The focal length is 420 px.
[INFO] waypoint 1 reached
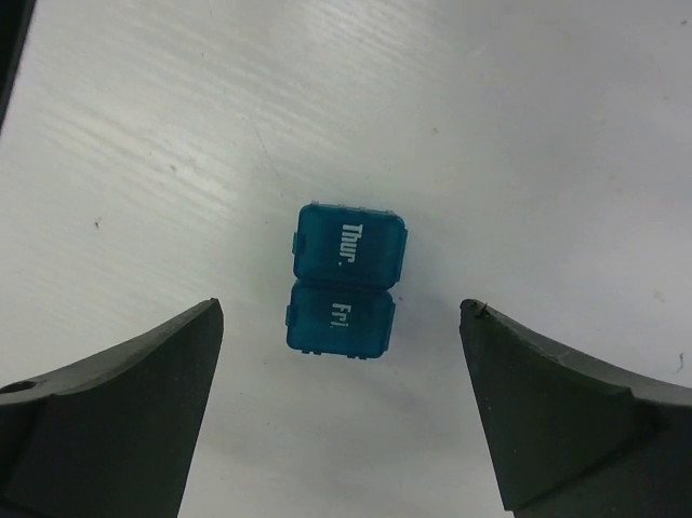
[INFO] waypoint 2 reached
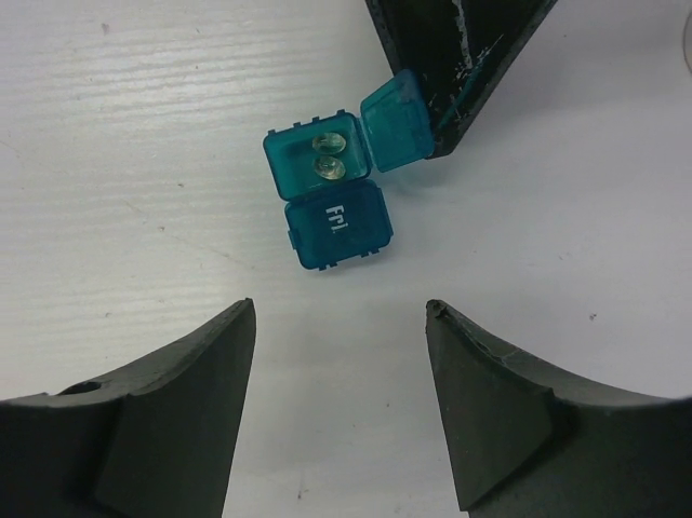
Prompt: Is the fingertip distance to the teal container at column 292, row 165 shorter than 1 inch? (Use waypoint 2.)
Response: no

